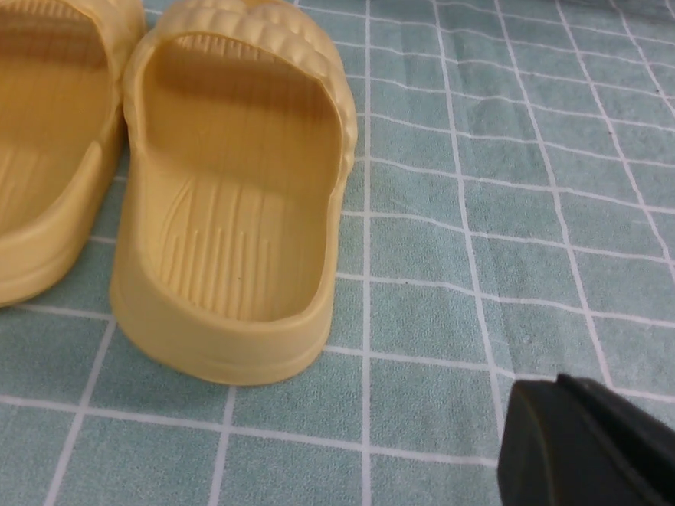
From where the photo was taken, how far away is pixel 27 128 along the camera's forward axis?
296mm

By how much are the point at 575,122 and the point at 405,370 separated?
0.221 metres

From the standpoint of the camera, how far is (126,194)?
0.883 ft

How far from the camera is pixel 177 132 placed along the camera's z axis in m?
0.312

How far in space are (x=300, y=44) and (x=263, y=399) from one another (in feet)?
0.484

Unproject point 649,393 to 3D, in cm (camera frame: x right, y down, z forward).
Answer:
(11.8, 5.3, 27.3)

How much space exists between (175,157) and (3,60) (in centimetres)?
10.6

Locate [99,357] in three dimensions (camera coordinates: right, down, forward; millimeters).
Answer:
(-83, 36, 236)

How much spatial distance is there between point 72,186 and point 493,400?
0.174 meters

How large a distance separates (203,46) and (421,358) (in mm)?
192

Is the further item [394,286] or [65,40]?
[65,40]

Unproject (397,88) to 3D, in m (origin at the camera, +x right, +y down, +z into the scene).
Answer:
(0.034, -0.094, 0.401)

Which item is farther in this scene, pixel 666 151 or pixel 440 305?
pixel 666 151

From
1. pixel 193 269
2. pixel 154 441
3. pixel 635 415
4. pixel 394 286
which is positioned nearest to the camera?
pixel 635 415

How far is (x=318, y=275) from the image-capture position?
9.85 inches

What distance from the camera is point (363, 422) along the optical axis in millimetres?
238

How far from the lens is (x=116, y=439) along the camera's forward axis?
21.6 centimetres

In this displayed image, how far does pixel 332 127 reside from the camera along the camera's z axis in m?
0.301

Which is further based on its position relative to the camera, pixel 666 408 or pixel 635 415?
pixel 666 408

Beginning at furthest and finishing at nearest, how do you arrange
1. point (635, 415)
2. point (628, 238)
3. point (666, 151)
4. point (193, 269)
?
point (666, 151)
point (628, 238)
point (193, 269)
point (635, 415)

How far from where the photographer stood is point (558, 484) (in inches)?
3.57

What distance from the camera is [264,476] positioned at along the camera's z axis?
0.709ft

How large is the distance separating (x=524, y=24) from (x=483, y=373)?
316 mm
